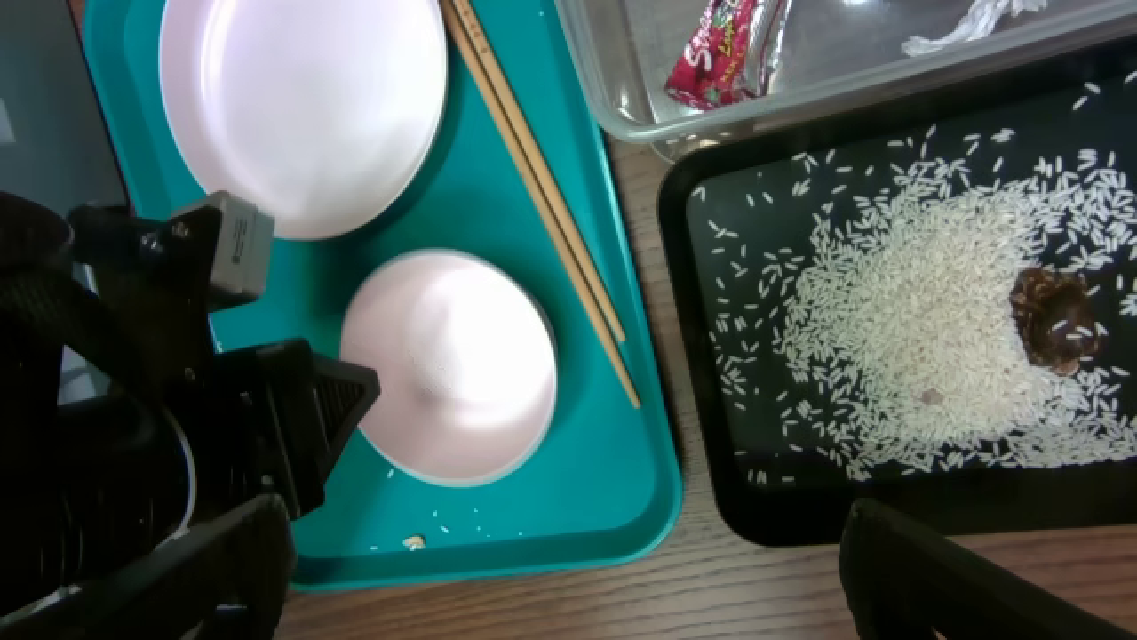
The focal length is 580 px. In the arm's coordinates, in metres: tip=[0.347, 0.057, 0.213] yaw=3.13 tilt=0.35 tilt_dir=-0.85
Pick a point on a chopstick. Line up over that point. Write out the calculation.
Chopstick: pixel (542, 198)
Where the gripper would land: (664, 318)
Gap right in the image ≈ -0.066 m
Gap up in the image ≈ 0.062 m
Image right, in the arm's axes = (cos(yaw), sin(yaw)) = (cos(3.13), sin(3.13)) = (-1.000, 0.012)
Image up, in the arm's axes = (-sin(yaw), cos(yaw)) = (-0.012, -1.000)
Move = gap right × image right + gap up × image up = -0.066 × (-1.000, 0.012) + 0.062 × (-0.012, -1.000) = (0.065, -0.063) m
Goal = tip + move = (0.347, 0.057) + (0.065, -0.063) = (0.412, -0.006) m
Length of the move = √(0.065² + (-0.063)²) = 0.091 m
Lined up already (within 0.02 m)? 0.091 ≥ 0.02, so no
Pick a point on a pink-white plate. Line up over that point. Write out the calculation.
Pink-white plate: pixel (445, 326)
Where the gripper would land: (664, 318)
Gap right in the image ≈ -0.124 m
Gap up in the image ≈ -0.010 m
Image right, in the arm's axes = (cos(yaw), sin(yaw)) = (cos(3.13), sin(3.13)) = (-1.000, 0.012)
Image up, in the arm's axes = (-sin(yaw), cos(yaw)) = (-0.012, -1.000)
Move = gap right × image right + gap up × image up = -0.124 × (-1.000, 0.012) + (-0.010) × (-0.012, -1.000) = (0.124, 0.009) m
Goal = tip + move = (0.347, 0.057) + (0.124, 0.009) = (0.471, 0.066) m
Length of the move = √(0.124² + 0.009²) = 0.124 m
Lined up already (within 0.02 m)? 0.124 ≥ 0.02, so no
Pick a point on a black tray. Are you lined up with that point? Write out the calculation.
Black tray: pixel (969, 500)
Where the gripper would land: (664, 318)
Gap right in the image ≈ 0.146 m
Gap up in the image ≈ -0.078 m
Image right, in the arm's axes = (cos(yaw), sin(yaw)) = (cos(3.13), sin(3.13)) = (-1.000, 0.012)
Image up, in the arm's axes = (-sin(yaw), cos(yaw)) = (-0.012, -1.000)
Move = gap right × image right + gap up × image up = 0.146 × (-1.000, 0.012) + (-0.078) × (-0.012, -1.000) = (-0.145, 0.080) m
Goal = tip + move = (0.347, 0.057) + (-0.145, 0.080) = (0.202, 0.137) m
Length of the move = √((-0.145)² + 0.080²) = 0.166 m
Lined up (within 0.02 m)? 0.166 ≥ 0.02, so no
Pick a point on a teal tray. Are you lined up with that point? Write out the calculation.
Teal tray: pixel (581, 512)
Where the gripper would land: (664, 318)
Gap right in the image ≈ -0.043 m
Gap up in the image ≈ -0.116 m
Image right, in the arm's axes = (cos(yaw), sin(yaw)) = (cos(3.13), sin(3.13)) = (-1.000, 0.012)
Image up, in the arm's axes = (-sin(yaw), cos(yaw)) = (-0.012, -1.000)
Move = gap right × image right + gap up × image up = -0.043 × (-1.000, 0.012) + (-0.116) × (-0.012, -1.000) = (0.044, 0.115) m
Goal = tip + move = (0.347, 0.057) + (0.044, 0.115) = (0.391, 0.172) m
Length of the move = √(0.044² + 0.115²) = 0.123 m
Lined up (within 0.02 m)? 0.123 ≥ 0.02, so no
